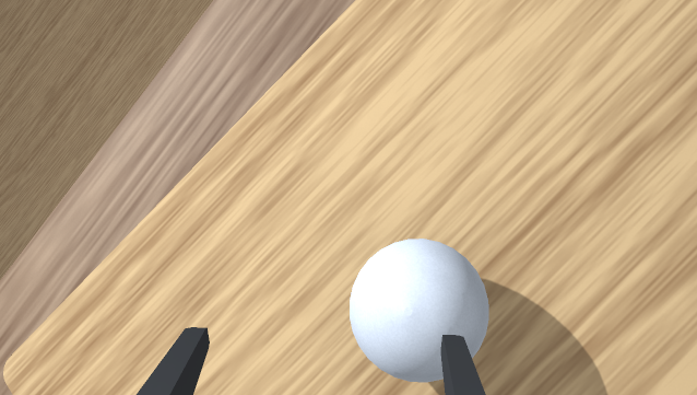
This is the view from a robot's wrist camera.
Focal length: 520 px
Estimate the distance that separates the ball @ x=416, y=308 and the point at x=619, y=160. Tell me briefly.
Just about 5 inches.
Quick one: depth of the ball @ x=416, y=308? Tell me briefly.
Roughly 7 inches.
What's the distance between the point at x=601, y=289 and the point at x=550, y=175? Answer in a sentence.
My estimate is 2 inches.
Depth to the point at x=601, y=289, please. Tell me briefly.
Looks like 9 inches.
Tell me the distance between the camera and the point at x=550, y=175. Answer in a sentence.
It's 9 inches away.
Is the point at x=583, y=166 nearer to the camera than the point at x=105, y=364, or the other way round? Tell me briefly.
The point at x=583, y=166.
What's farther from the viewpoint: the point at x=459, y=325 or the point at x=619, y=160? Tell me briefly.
The point at x=619, y=160, by depth.
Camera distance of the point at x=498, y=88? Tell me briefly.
Estimated at 10 inches.
